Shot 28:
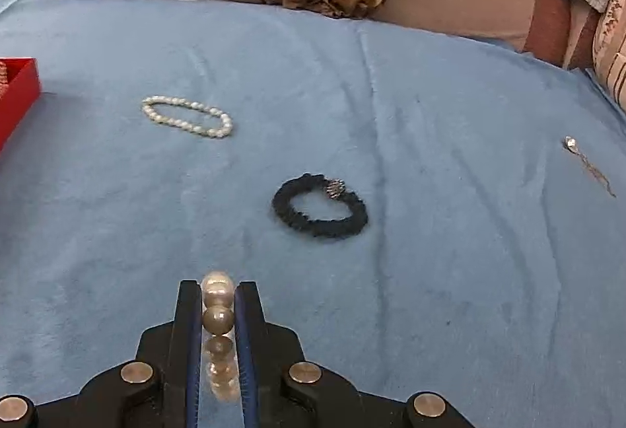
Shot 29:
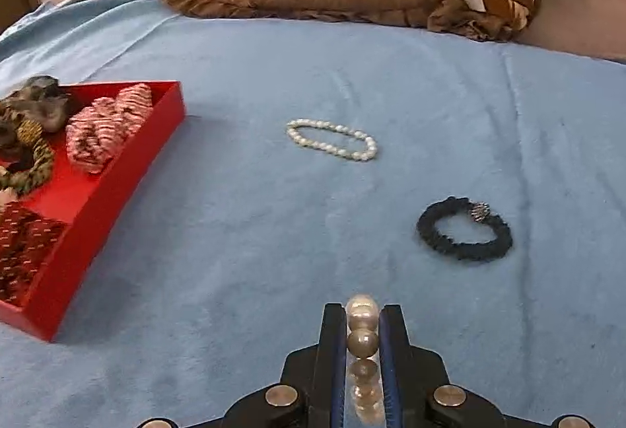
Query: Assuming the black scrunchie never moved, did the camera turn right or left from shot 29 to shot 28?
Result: right
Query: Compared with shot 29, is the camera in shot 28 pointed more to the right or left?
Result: right
